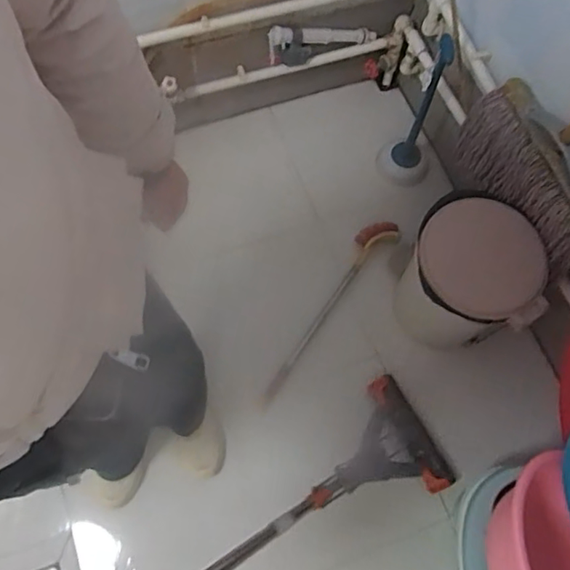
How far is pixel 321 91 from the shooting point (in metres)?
1.527

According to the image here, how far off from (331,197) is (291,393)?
1.724 feet

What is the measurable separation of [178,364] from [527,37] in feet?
3.104

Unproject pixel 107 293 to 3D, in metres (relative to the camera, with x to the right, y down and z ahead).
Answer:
(-0.111, 0.005, 0.341)

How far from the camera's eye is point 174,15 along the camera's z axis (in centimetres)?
115.9

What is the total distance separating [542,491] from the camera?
964 millimetres

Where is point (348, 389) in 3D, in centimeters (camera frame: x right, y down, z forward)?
(14.8, 24.3, 126.7)

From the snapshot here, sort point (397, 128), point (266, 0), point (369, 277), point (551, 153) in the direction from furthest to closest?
1. point (397, 128)
2. point (369, 277)
3. point (266, 0)
4. point (551, 153)

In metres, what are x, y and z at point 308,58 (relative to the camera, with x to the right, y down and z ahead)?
(0.059, -0.568, 1.362)

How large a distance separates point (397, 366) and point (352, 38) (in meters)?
0.824

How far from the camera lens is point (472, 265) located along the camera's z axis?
42.23 inches

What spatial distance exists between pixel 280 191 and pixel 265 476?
0.711 meters

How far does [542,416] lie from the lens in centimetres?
124.7

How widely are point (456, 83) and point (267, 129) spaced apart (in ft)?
1.670

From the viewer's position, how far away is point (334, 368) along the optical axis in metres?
1.296

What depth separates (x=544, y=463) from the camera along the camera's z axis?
988 mm

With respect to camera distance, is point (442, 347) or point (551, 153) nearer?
point (551, 153)

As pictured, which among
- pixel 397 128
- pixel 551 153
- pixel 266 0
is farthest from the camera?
pixel 397 128

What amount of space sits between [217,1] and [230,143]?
0.378 metres

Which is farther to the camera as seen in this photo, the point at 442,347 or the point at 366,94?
the point at 366,94

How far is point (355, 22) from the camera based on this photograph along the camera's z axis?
1335 mm

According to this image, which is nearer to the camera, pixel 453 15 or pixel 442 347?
pixel 453 15

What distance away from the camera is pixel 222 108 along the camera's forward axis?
1502 millimetres
